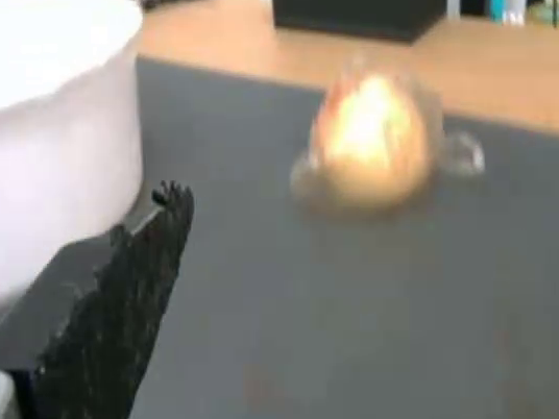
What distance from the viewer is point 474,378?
219mm

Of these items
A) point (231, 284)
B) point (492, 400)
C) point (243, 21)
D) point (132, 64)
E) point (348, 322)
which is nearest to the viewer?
point (492, 400)

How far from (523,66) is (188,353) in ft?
1.304

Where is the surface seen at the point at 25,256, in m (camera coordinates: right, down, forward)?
(-0.137, 0.020, 0.302)

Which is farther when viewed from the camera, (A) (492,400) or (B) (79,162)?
(B) (79,162)

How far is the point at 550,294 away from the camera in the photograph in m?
0.246

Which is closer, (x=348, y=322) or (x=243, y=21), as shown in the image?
(x=348, y=322)

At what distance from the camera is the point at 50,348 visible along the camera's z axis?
8.0 cm

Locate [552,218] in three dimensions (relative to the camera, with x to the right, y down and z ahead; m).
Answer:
(0.168, 0.004, 0.291)

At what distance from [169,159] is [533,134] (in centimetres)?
28.8

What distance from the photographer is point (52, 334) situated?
0.082 meters

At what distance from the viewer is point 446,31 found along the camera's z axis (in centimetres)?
60.7

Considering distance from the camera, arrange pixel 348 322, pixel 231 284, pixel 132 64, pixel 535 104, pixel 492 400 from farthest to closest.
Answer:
pixel 535 104
pixel 132 64
pixel 231 284
pixel 348 322
pixel 492 400

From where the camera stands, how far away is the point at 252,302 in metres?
0.284

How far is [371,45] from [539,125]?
0.253 meters

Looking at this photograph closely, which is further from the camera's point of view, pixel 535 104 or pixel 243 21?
pixel 243 21

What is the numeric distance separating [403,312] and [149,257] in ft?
0.584

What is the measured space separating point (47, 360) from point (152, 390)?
0.181 m

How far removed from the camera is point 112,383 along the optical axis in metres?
0.094

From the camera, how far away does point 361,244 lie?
0.998ft

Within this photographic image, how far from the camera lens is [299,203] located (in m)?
0.349

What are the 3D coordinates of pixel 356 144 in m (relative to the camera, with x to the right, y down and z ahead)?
(0.048, -0.030, 0.311)

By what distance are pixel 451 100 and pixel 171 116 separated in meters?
0.258
